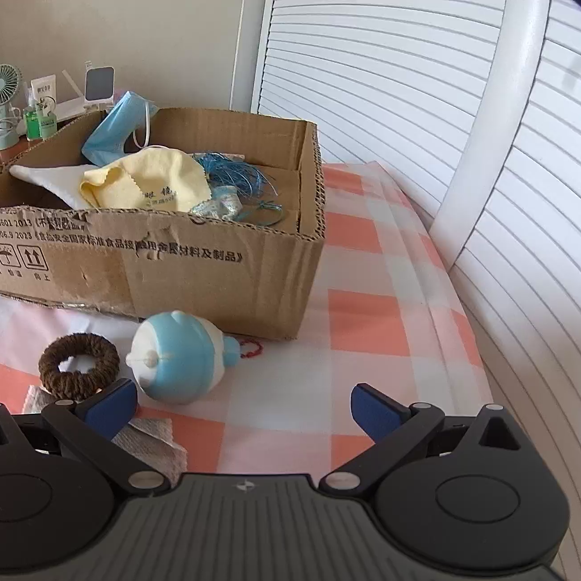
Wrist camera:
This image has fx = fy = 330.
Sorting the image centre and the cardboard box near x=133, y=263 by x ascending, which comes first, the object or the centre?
the object
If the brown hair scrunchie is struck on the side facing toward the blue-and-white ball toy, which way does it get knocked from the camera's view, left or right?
left
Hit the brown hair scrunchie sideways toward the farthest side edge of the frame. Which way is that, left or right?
right
